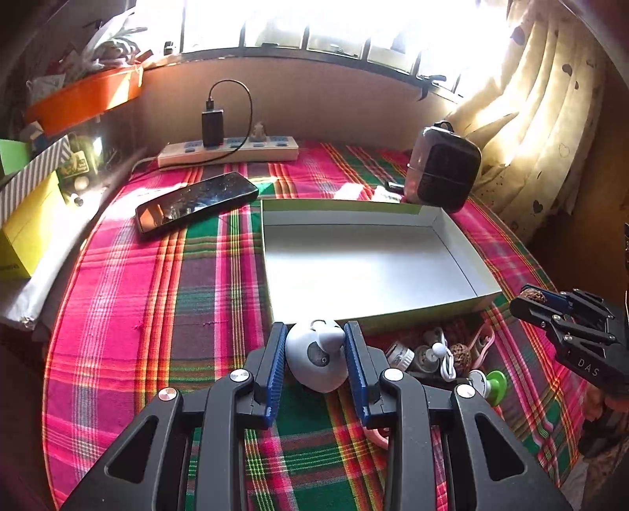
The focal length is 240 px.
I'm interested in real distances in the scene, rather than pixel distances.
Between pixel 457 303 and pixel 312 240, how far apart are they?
0.519 feet

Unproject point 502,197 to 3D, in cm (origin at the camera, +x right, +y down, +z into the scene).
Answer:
(61.8, -22.9, 59.6)

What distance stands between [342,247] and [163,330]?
0.19 metres

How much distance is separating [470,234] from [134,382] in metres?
0.46

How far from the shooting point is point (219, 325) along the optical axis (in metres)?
0.18

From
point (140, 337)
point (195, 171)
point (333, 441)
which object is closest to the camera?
point (333, 441)

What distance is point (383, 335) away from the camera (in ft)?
0.63

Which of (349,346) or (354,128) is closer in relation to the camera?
(349,346)

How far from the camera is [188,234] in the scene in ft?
0.78

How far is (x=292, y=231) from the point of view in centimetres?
26.1

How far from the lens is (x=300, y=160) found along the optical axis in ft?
1.34

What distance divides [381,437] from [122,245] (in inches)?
12.10

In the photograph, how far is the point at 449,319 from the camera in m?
0.21

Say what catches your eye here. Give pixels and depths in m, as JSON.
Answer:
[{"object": "small white rounded toy", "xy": [316, 360], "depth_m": 0.105}, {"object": "black phone", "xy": [196, 200], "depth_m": 0.265}, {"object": "empty green box", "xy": [432, 219], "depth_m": 0.306}]

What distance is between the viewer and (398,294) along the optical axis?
22.5 centimetres

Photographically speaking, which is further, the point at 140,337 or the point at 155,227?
the point at 155,227

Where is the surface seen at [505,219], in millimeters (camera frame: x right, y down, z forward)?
(704, -178, 678)

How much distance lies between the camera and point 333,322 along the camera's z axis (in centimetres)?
11.5
